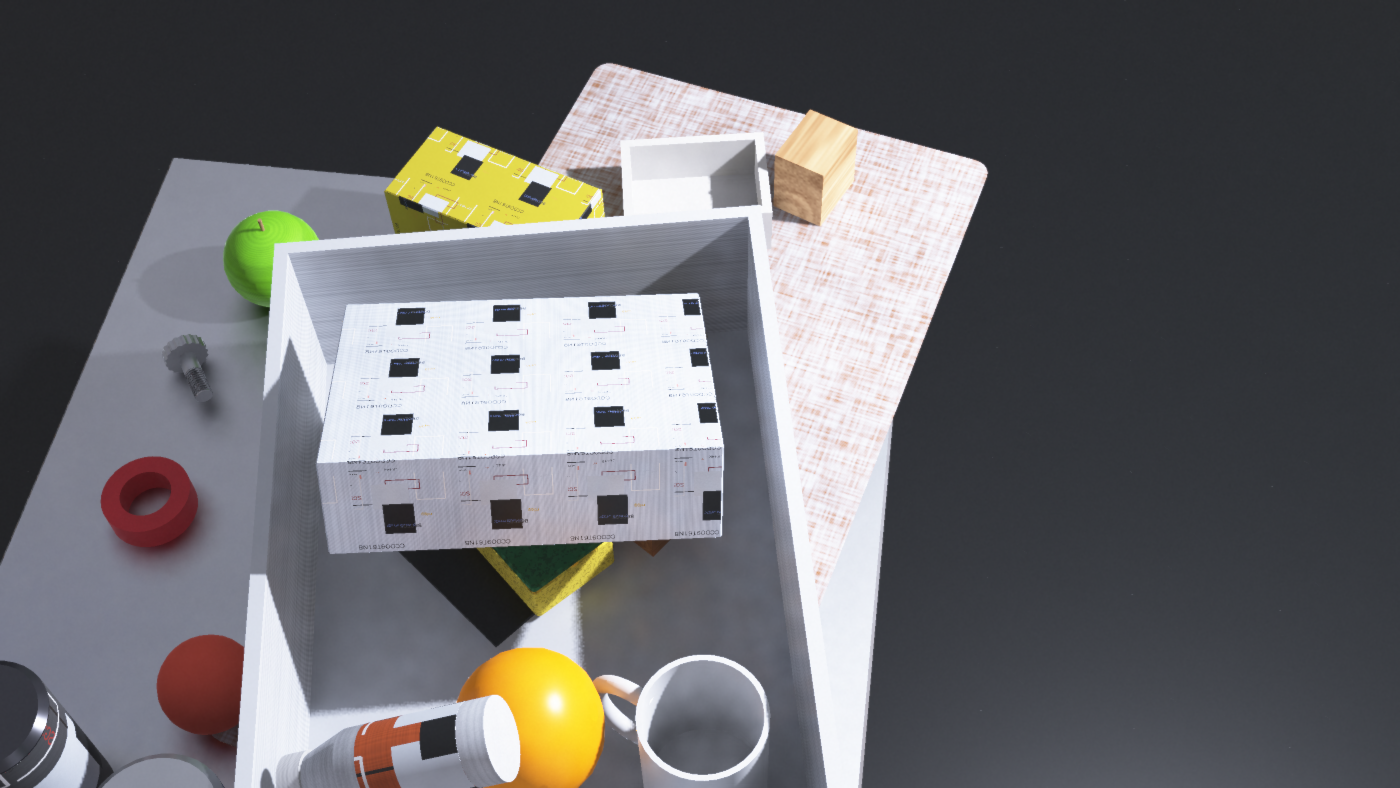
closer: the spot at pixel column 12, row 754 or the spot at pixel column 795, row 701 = spot at pixel column 12, row 754
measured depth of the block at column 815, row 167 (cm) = 113.4
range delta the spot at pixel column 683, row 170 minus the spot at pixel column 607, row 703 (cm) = 27.4
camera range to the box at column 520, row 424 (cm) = 87.5
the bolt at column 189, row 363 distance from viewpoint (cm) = 109.1
